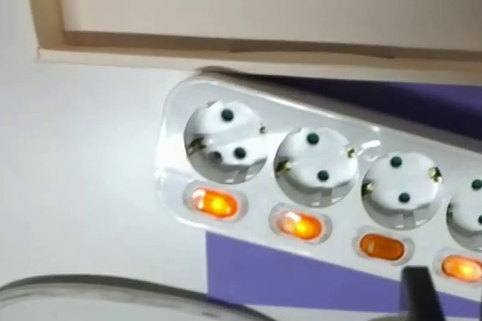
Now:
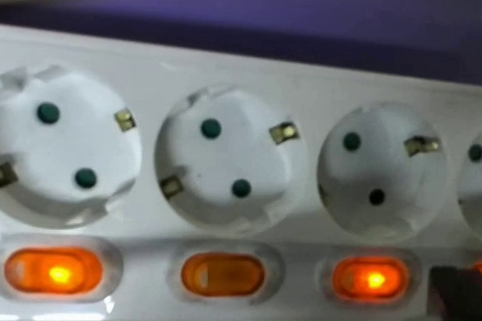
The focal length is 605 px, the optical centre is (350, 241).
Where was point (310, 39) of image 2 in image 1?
[470, 109]
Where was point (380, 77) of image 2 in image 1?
out of view
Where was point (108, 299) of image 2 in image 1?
[320, 245]
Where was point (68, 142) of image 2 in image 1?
[319, 155]
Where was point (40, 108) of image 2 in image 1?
[309, 135]
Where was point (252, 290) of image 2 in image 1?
[395, 258]
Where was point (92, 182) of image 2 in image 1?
[325, 178]
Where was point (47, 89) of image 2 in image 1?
[315, 129]
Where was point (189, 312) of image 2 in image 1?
[358, 261]
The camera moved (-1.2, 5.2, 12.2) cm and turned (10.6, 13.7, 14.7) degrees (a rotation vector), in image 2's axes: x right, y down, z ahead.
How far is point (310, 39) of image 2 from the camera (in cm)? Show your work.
Match in image 1: (470, 109)
Lens distortion: small
Without the rotation = (470, 109) rotated by (-10.6, -13.7, -14.7) degrees = (302, 216)
Disparity in y = 216 - 39 = 177 px
Pixels from centre = 216 - 241 = -25 px
Depth = (focal length * move down - pixels from centre * move ahead) / disparity = (605 * 5.2 - (-25) * 12.2) / 177 = (3146 - (-305)) / 177 = 3451 / 177 = 19.5 cm
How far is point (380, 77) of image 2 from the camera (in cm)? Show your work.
Match in image 1: out of view, so can't triangulate
Depth by eye: about 16.4 cm
